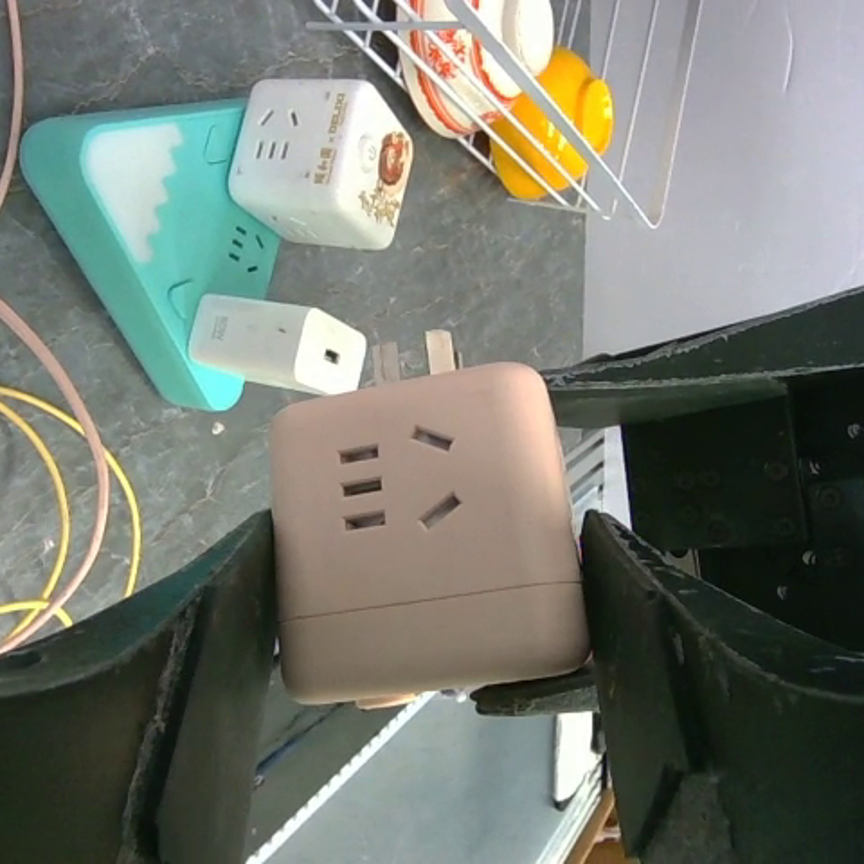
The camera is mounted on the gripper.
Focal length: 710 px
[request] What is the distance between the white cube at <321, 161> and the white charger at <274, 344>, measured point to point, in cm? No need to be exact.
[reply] ~8 centimeters.
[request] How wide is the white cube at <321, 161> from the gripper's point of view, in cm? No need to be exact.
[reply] ~8 centimeters.
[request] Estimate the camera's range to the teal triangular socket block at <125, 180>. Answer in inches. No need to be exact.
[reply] ~10 inches.
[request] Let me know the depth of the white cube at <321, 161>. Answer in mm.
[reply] ~283 millimeters.
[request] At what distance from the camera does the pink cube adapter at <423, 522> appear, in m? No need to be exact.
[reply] ~0.13 meters.
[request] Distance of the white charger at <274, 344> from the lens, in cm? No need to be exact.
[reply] ~28 centimeters.
